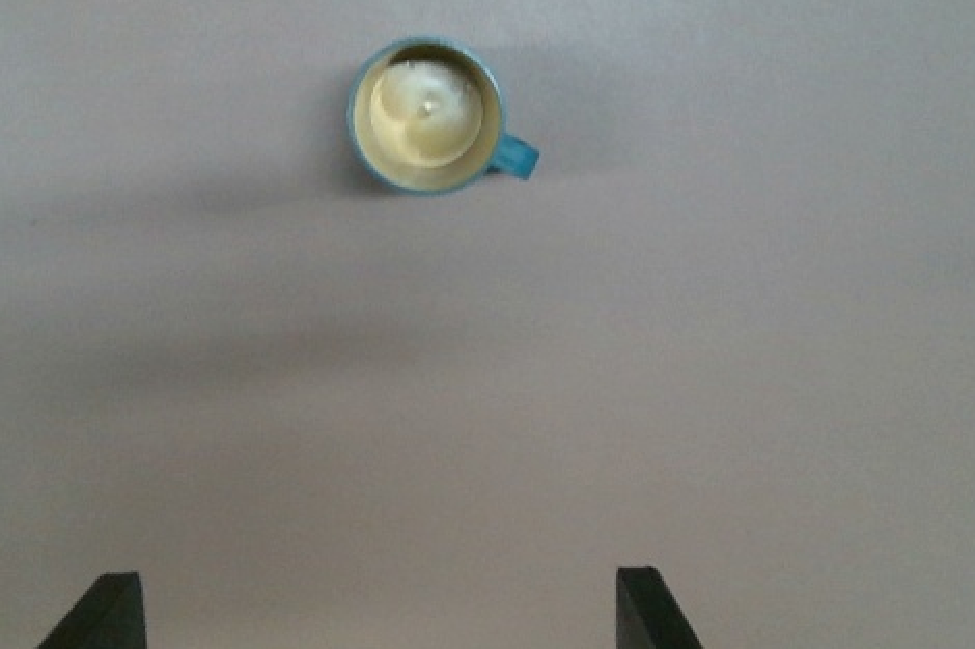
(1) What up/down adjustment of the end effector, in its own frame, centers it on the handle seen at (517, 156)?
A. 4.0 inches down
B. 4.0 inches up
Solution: B.
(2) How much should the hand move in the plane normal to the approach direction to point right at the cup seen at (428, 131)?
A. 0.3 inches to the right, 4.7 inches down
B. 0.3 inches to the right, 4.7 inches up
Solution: B.
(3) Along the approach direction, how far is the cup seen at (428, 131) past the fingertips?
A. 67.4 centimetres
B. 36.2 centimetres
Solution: B.
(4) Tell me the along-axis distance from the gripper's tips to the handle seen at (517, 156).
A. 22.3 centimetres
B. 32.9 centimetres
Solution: B.
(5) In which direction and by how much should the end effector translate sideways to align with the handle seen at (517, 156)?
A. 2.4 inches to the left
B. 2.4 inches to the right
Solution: B.
